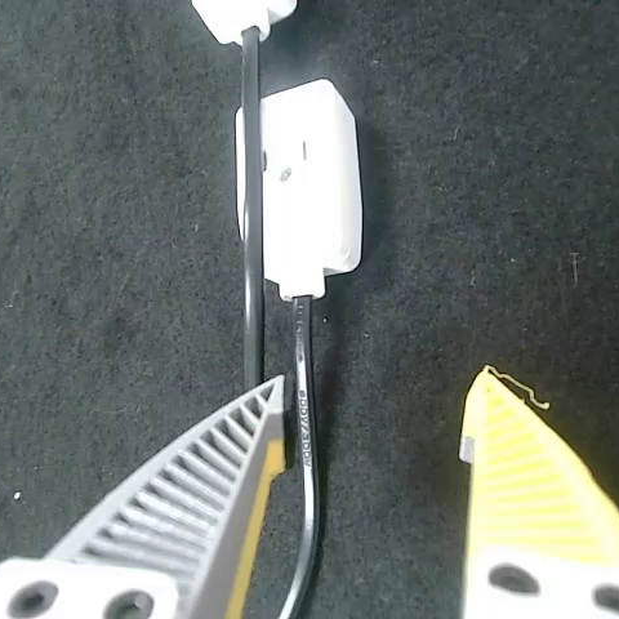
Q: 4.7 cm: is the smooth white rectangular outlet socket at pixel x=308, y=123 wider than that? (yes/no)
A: no
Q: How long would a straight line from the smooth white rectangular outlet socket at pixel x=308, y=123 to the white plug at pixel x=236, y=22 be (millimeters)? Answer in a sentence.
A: Between the smooth white rectangular outlet socket at pixel x=308, y=123 and the white plug at pixel x=236, y=22, the distance is 48 mm.
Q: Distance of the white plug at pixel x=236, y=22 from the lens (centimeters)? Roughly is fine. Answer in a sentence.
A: From the viewpoint of this photo, the white plug at pixel x=236, y=22 is 17 cm away.
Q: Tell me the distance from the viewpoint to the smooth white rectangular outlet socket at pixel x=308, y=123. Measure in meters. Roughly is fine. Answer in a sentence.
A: The smooth white rectangular outlet socket at pixel x=308, y=123 appears at a camera distance of 0.15 m.
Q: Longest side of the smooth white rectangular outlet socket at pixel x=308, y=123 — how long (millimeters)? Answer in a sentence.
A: The estimated length of the smooth white rectangular outlet socket at pixel x=308, y=123 is 55 mm.
